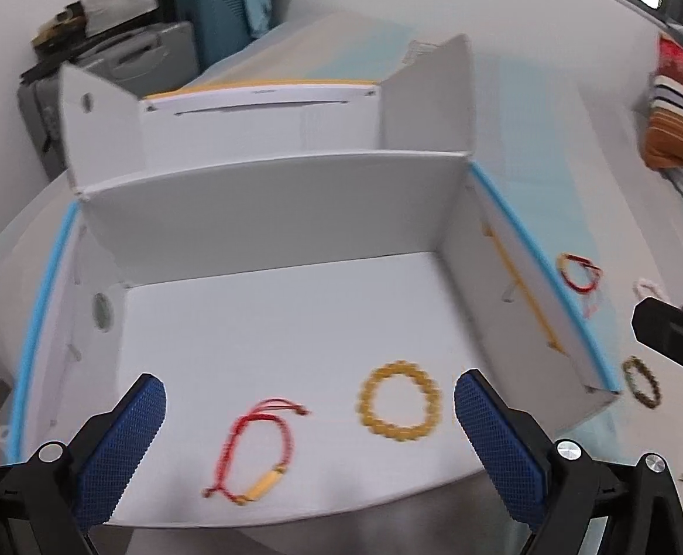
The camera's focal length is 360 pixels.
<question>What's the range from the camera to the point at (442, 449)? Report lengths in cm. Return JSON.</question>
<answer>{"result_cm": 24.7}</answer>
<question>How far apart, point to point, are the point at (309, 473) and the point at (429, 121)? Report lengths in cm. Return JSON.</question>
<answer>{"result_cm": 35.2}</answer>
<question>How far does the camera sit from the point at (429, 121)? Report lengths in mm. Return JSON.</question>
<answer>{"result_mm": 355}</answer>
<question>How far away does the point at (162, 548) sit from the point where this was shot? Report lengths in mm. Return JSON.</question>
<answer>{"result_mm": 177}</answer>
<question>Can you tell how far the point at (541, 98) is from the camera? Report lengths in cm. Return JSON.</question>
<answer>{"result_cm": 80.6}</answer>
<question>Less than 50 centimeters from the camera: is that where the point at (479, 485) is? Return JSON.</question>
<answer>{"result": true}</answer>
